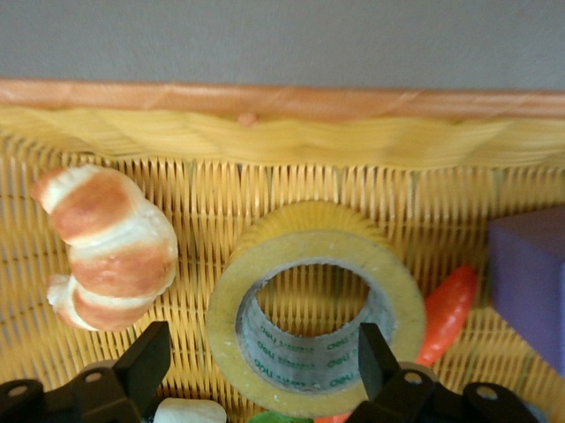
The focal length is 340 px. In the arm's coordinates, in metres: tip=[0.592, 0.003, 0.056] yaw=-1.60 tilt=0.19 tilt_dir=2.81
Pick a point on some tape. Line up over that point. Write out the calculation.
Tape: at (318, 248)
Where the gripper would land: (274, 286)
Gap right in the picture ≈ 0.027 m
Gap up in the picture ≈ 0.047 m
Picture right, in the arm's axes = (cos(yaw), sin(yaw)) = (cos(-1.60), sin(-1.60)) = (-0.029, -1.000)
Picture up, in the arm's axes = (-sin(yaw), cos(yaw)) = (1.000, -0.029)
Move = gap right · picture right + gap up · picture up = 0.027 · (-0.029, -1.000) + 0.047 · (1.000, -0.029) = (0.046, -0.028) m
Goal = tip + move = (0.592, 0.003) + (0.046, -0.028) = (0.638, -0.025) m
Distance to move = √(0.046² + (-0.028)²) = 0.054 m
Already lined up (within 0.02 m)? 0.054 ≥ 0.02, so no
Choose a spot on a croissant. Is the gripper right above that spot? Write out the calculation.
Croissant: at (111, 242)
Where the gripper would land: (274, 286)
Gap right in the picture ≈ -0.073 m
Gap up in the picture ≈ 0.048 m
Picture right, in the arm's axes = (cos(yaw), sin(yaw)) = (cos(-1.60), sin(-1.60)) = (-0.029, -1.000)
Picture up, in the arm's axes = (-sin(yaw), cos(yaw)) = (1.000, -0.029)
Move = gap right · picture right + gap up · picture up = -0.073 · (-0.029, -1.000) + 0.048 · (1.000, -0.029) = (0.050, 0.072) m
Goal = tip + move = (0.592, 0.003) + (0.050, 0.072) = (0.642, 0.075) m
Distance to move = √(0.050² + 0.072²) = 0.088 m
Lined up (within 0.02 m)? 0.088 ≥ 0.02, so no
